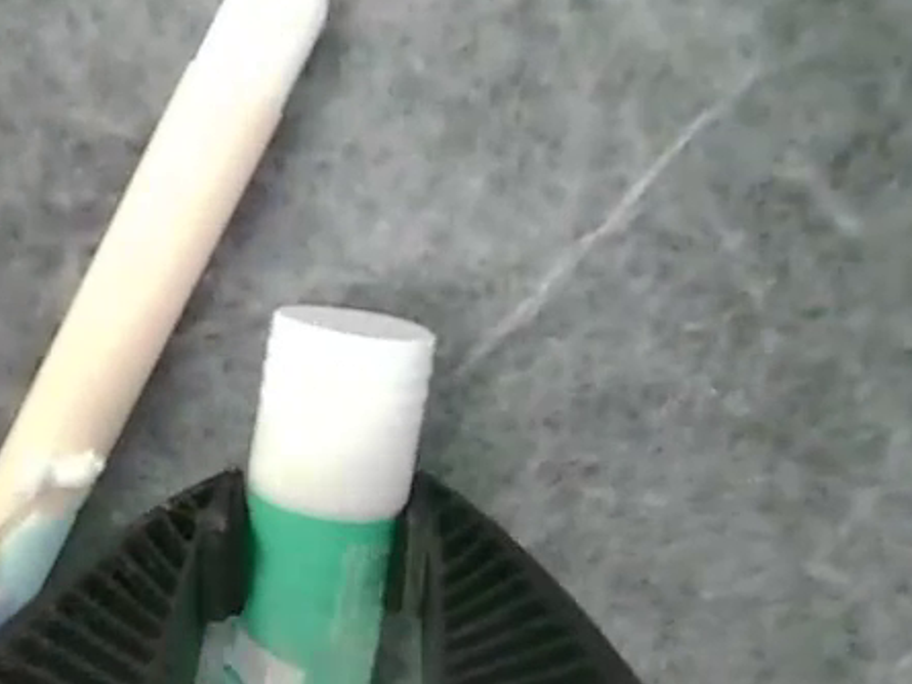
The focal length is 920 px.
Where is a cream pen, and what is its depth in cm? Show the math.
Position in the image: (160, 254)
Endpoints: (97, 248), (191, 294)
Size in the image = √((191 - 97)² + (294 - 248)²) = 105 px
Actual size ≈ 1.3 cm
Depth = focal length × actual size / size in the image = 920 × 1.3 / 105 = 11.4 cm
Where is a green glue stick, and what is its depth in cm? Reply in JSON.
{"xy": [310, 611], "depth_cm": 11.0}
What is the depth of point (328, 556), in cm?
10.9
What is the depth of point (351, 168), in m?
0.118
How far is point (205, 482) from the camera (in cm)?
12.0
